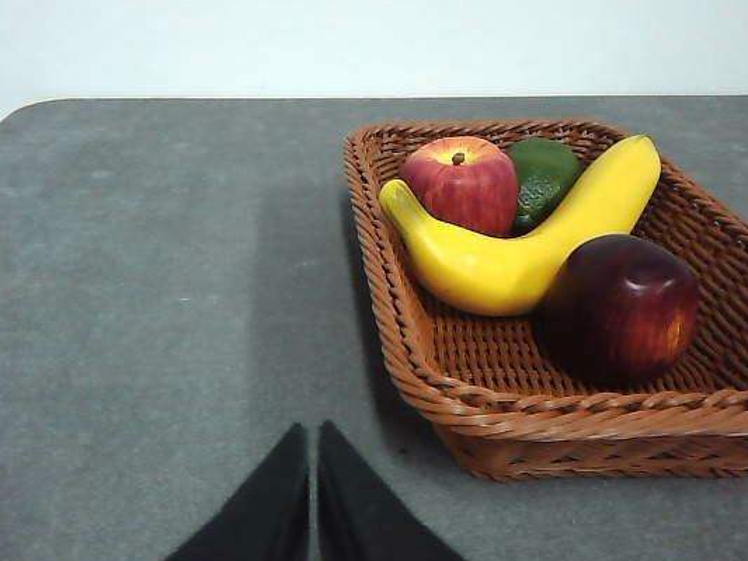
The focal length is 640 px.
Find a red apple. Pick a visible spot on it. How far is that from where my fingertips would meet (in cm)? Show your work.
Where the fingertips would meet: pixel (319, 441), depth ≈ 12.3 cm
Red apple: pixel (463, 178), depth ≈ 33.8 cm
Forward = object depth − fingertip depth = 33.8 − 12.3 = 21.5 cm
Right of the fingertips ≈ 7.9 cm
Down from the fingertips ≈ -8.8 cm
Straight-line distance = √(forward² + right² + down²) = √(21.5² + 7.9² + (-8.8)²) = 24.5 cm
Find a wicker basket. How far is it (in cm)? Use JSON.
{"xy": [510, 414], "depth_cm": 20.8}
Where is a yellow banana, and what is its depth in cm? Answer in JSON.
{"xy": [476, 272], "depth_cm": 30.6}
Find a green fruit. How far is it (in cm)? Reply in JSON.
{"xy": [548, 167], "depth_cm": 38.3}
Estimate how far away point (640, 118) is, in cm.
64.6
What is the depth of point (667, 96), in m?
0.711
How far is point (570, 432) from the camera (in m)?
0.207
